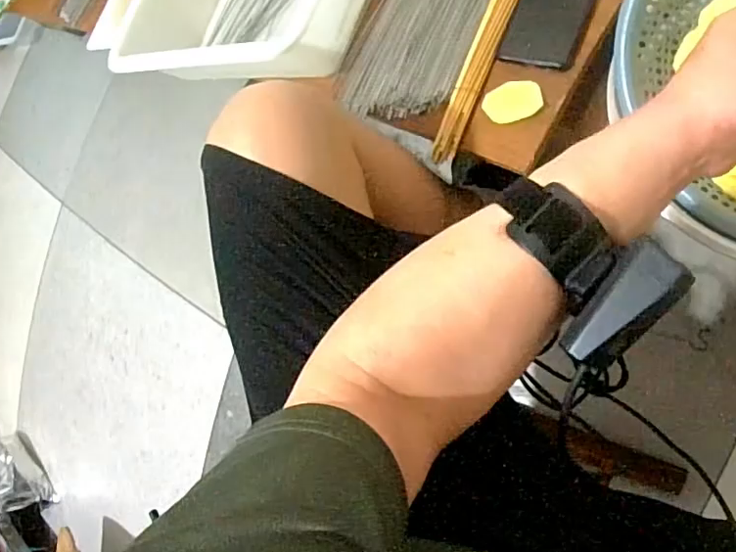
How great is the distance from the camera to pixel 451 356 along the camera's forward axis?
281 mm

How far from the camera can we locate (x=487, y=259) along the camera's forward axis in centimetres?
28.1

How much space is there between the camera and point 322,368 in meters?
0.29

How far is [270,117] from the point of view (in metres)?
0.43

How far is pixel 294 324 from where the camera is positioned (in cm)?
42.7

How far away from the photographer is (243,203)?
1.442 feet

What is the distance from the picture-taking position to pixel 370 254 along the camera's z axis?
439mm

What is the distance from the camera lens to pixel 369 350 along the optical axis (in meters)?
0.28
